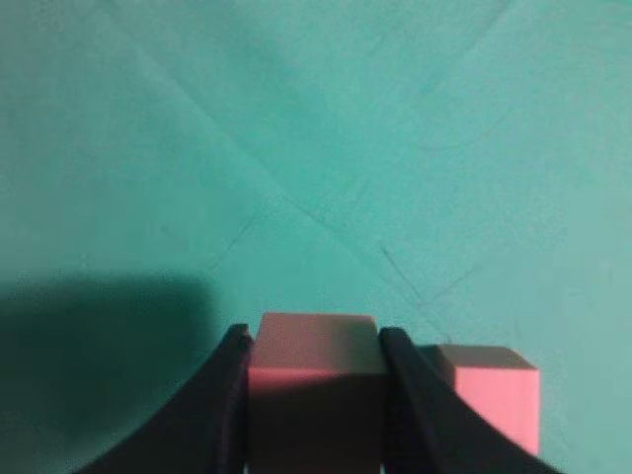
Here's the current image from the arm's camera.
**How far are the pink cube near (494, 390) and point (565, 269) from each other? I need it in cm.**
It comes to 6.1 centimetres.

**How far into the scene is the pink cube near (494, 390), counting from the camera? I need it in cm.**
Around 17.5 centimetres.

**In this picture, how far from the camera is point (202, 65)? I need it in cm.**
The depth is 20.5 centimetres.

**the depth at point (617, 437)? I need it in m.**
Point (617, 437) sits about 0.201 metres away.

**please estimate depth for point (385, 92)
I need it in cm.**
Point (385, 92) sits about 20.2 centimetres away.

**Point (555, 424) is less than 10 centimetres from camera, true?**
No

